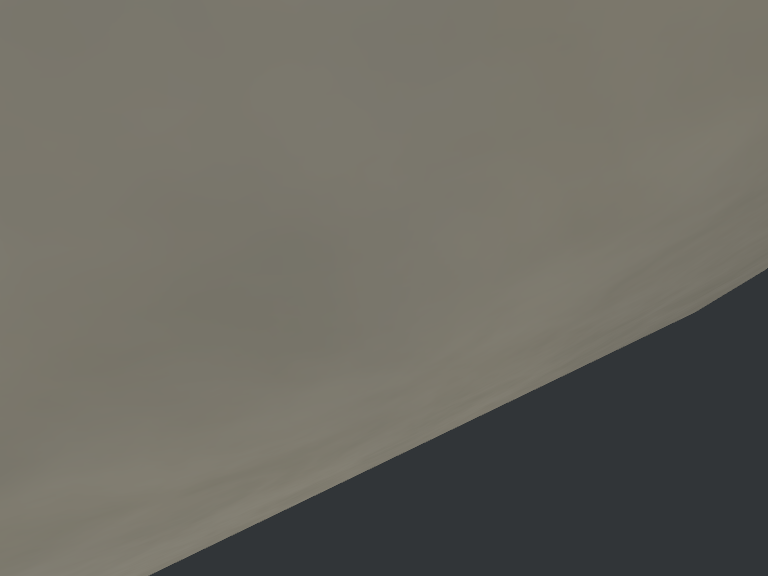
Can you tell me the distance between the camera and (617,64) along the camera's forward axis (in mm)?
199

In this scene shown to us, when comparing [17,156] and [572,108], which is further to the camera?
[572,108]

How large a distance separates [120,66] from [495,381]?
1.03 meters

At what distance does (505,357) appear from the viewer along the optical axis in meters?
0.78

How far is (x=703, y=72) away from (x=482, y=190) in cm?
16.1

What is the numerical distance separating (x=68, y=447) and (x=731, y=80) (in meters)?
0.58

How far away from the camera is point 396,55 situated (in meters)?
0.14

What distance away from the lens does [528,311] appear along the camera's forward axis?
545 mm

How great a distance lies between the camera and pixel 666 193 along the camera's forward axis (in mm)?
385

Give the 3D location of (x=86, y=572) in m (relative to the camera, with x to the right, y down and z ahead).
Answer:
(-0.661, 0.632, 0.808)

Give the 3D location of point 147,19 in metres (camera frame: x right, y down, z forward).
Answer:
(-0.068, -0.078, 0.105)

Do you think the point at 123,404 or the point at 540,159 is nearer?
the point at 540,159

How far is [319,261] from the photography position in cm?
23.3

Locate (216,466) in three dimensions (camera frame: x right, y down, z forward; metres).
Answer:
(-0.246, 0.262, 0.533)

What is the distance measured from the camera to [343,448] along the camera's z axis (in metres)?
0.87

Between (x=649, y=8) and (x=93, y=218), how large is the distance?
10.66 inches

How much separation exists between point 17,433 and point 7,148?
23.8cm

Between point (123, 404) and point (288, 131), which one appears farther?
point (123, 404)

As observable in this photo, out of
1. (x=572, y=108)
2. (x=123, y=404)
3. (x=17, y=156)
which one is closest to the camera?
(x=17, y=156)

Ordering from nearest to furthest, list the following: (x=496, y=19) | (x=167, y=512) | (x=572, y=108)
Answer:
(x=496, y=19)
(x=572, y=108)
(x=167, y=512)

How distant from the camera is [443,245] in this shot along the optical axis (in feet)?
0.92

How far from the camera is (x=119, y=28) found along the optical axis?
0.10 metres

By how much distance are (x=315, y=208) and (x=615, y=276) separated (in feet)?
1.88
